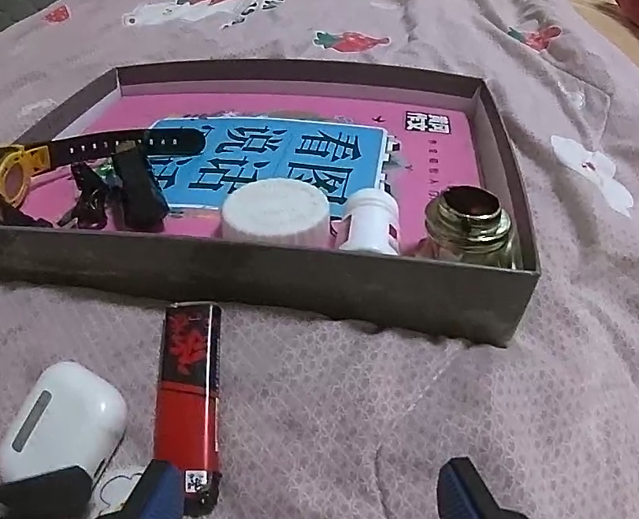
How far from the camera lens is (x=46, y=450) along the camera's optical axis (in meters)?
0.146

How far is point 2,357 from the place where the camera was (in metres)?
0.186

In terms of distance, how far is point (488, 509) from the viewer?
8.5cm

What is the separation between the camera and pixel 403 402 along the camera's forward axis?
0.538ft

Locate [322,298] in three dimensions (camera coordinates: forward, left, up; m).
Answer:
(0.190, -0.001, -0.015)

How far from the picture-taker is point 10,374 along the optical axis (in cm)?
18.0

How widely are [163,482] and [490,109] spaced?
0.295m

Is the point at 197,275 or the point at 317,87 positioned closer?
the point at 197,275

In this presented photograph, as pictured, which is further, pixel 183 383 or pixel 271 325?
pixel 271 325

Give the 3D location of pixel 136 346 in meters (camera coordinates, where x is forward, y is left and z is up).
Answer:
(0.187, 0.075, -0.034)

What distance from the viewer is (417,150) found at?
11.75 inches

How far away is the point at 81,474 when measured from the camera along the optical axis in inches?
5.29

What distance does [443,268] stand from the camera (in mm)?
170

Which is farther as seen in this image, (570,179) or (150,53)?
(150,53)

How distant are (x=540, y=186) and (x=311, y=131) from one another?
152 millimetres

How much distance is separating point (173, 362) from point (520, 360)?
5.19 inches

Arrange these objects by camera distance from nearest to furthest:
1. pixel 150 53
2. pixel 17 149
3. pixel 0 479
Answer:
pixel 0 479 → pixel 17 149 → pixel 150 53

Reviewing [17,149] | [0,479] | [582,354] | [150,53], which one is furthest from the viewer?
[150,53]

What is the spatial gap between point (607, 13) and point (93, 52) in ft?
3.086

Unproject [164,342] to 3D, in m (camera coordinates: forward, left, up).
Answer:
(0.179, 0.060, -0.031)

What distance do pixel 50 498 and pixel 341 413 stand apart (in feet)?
0.335

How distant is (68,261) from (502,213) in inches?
7.53

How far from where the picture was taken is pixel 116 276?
202 millimetres
